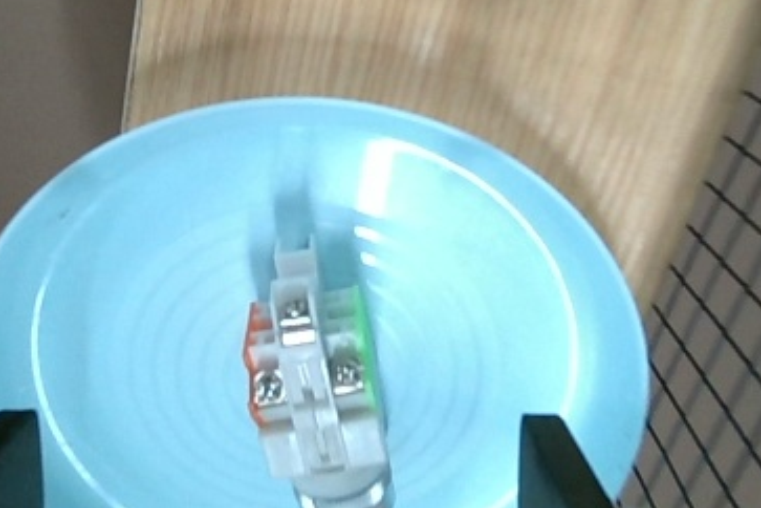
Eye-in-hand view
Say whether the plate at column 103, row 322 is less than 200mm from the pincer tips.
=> Yes.
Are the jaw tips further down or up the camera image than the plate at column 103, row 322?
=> Down.
